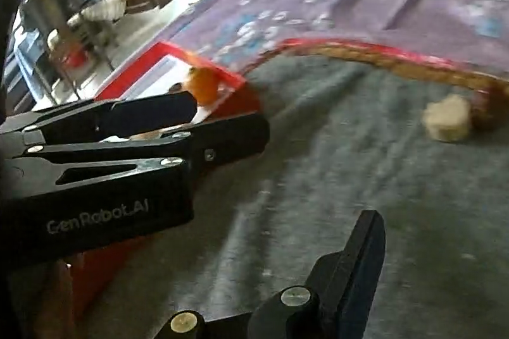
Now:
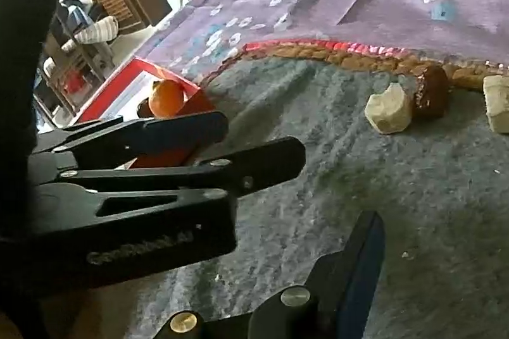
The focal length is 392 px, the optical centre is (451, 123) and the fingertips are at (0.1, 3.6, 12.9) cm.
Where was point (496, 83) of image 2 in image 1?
out of view
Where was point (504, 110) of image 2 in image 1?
out of view
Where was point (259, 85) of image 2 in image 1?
[302, 82]
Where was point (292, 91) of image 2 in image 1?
[341, 91]
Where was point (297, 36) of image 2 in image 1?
[342, 37]
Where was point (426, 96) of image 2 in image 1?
[488, 110]
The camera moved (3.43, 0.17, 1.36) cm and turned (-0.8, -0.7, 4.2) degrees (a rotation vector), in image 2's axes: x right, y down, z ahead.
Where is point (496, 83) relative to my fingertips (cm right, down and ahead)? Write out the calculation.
Same point in image 1: out of view, so can't triangulate
Depth by eye ≈ 18.6 cm
Right of the camera = (x - centre x) * depth / focal length = (496 - 451) * 18.6 / 392 = 2.1 cm
Down from the camera = (y - centre y) * depth / focal length = (83 - 123) * 18.6 / 392 = -1.9 cm
Offset = (right, down, depth) - fingertips = (2.1, -1.9, 18.6) - (0.1, 3.6, 12.9) = (2.0, -5.5, 5.7) cm
Between the fingers? no
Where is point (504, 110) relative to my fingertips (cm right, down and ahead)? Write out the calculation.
Same point in image 1: out of view, so can't triangulate
Depth by eye ≈ 17.9 cm
Right of the camera = (x - centre x) * depth / focal length = (504 - 451) * 17.9 / 392 = 2.4 cm
Down from the camera = (y - centre y) * depth / focal length = (110 - 123) * 17.9 / 392 = -0.6 cm
Offset = (right, down, depth) - fingertips = (2.4, -0.6, 17.9) - (0.1, 3.6, 12.9) = (2.3, -4.2, 5.0) cm
Between the fingers? no
